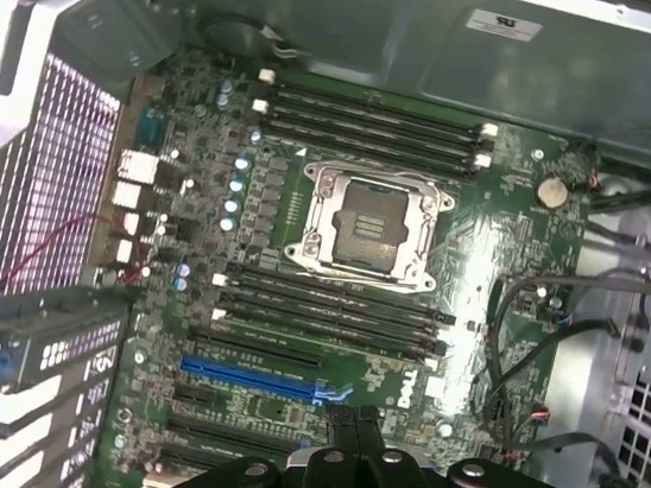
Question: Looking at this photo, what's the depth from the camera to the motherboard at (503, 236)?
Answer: approximately 32 centimeters

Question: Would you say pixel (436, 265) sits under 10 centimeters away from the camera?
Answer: nope

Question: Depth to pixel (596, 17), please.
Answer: approximately 17 centimeters

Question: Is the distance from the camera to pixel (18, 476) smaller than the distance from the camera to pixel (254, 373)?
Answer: yep

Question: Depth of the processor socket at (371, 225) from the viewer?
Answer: approximately 32 centimeters

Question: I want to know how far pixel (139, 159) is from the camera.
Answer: approximately 29 centimeters

